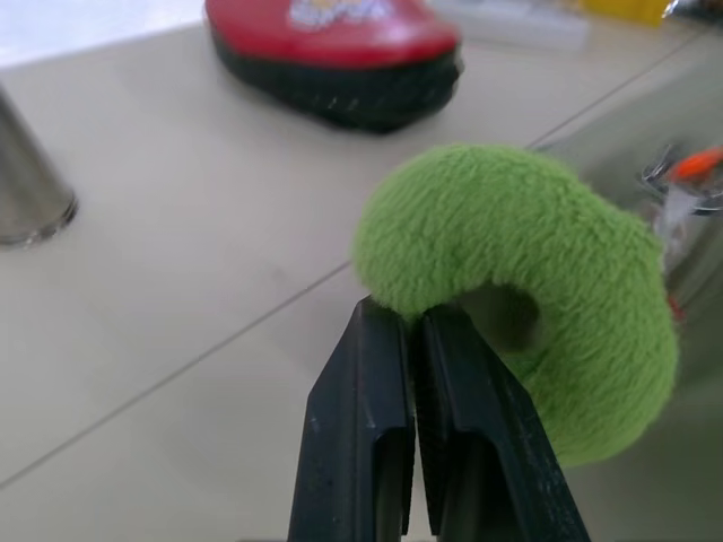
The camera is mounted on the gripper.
**I'm trying to tell which is farther from the camera, the green plush keychain at pixel (531, 283) or the spot at pixel (25, 472).**
spot at pixel (25, 472)

**How far does the spot at pixel (592, 293) lie from the point of view of this shot (inches)?**
3.0

**Could you estimate how far the spot at pixel (477, 203) is from the camera (inches)?**
3.1

**Tell me if the spot at pixel (543, 125) is beyond 27 inches from the camera.**
No

